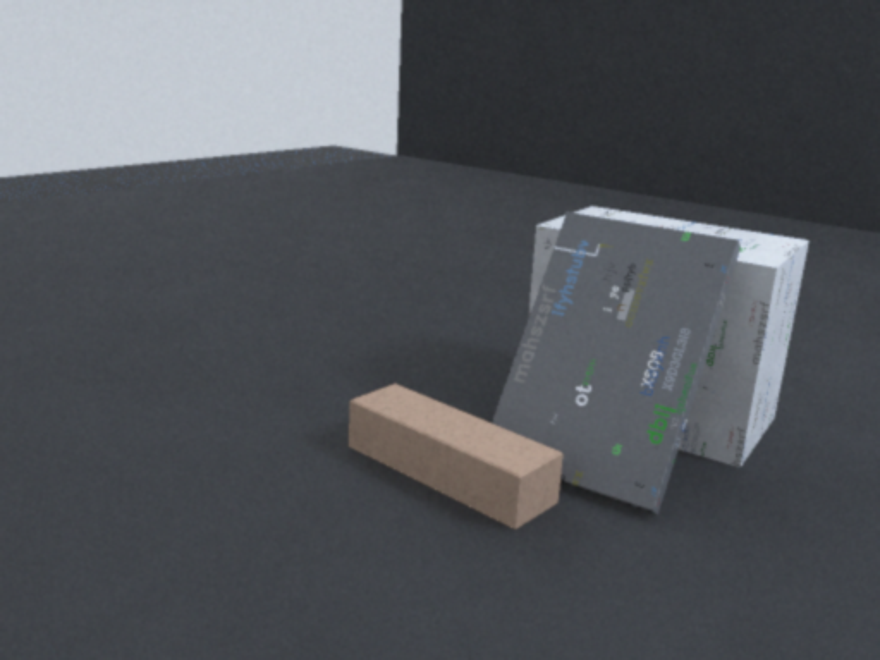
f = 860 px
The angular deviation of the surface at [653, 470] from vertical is 34°.
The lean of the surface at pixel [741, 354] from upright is 0°.
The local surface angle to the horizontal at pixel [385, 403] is 1°.
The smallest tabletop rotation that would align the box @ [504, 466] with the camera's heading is 49°.
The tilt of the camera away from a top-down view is 71°.
